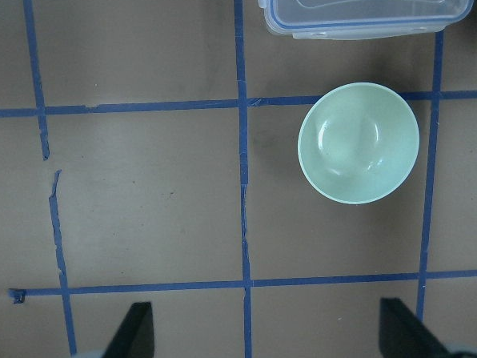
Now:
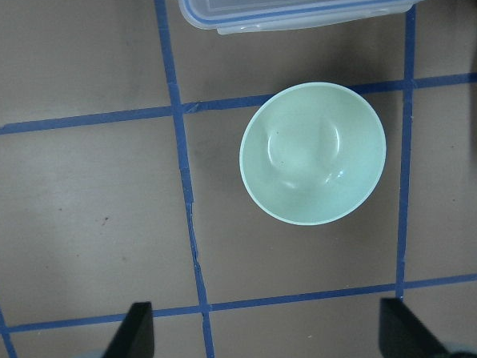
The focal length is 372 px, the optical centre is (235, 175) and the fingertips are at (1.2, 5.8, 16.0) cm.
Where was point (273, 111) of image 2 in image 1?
[325, 107]
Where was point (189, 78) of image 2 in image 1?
[255, 77]
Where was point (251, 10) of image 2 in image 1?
[321, 20]
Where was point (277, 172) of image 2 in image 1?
[323, 161]
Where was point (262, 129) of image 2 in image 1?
[314, 122]
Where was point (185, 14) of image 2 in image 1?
[268, 21]
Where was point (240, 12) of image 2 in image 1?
[312, 21]
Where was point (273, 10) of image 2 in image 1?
[338, 22]
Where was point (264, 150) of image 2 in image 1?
[315, 140]
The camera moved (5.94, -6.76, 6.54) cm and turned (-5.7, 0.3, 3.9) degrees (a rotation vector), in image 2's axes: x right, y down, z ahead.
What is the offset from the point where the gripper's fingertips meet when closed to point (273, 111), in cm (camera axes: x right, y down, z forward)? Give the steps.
In image 1: (325, 107)
Lens distortion: small
Corrected for the turn = (325, 107) rotated by (5.7, -0.3, -3.9) degrees = (319, 62)
Parallax in y = 62 - 111 = -49 px
Pixels from centre = 62 - 175 = -113 px
Depth = (focal length * move down - pixels from centre * move ahead) / parallax = (372 * (-6.76) - (-113) * 6.54) / (-49) = (-2514.72 - (-739.02)) / (-49) = -1775.7 / (-49) = 36.2 cm
Right of the camera = (x - centre x) * depth / focal length = (273 - 235) * 36.2 / 372 = 3.7 cm
Down from the camera = (y - centre y) * depth / focal length = (111 - 175) * 36.2 / 372 = -6.2 cm
From the fingertips = (right, down, depth) - fingertips = (3.7, -6.2, 36.2) - (1.2, 5.8, 16.0) = (2.5, -12.0, 20.2) cm
Would the fingertips close on that exact spot? no
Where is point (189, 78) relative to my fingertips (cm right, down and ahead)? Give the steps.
In image 1: (255, 77)
Lens distortion: small
Corrected for the turn = (255, 77) rotated by (5.7, -0.3, -3.9) degrees = (245, 35)
Parallax in x = 245 - 189 = 56 px
Pixels from centre = 245 - 235 = 10 px
Depth = (focal length * move right - pixels from centre * move ahead) / parallax = (372 * 5.94 - 10 * 6.54) / 56 = (2209.68 - 65.4) / 56 = 2144.28 / 56 = 38.3 cm
Right of the camera = (x - centre x) * depth / focal length = (189 - 235) * 38.3 / 372 = -4.7 cm
Down from the camera = (y - centre y) * depth / focal length = (78 - 175) * 38.3 / 372 = -10.0 cm
From the fingertips = (right, down, depth) - fingertips = (-4.7, -10.0, 38.3) - (1.2, 5.8, 16.0) = (-5.9, -15.8, 22.3) cm
Would the fingertips close on that exact spot? no
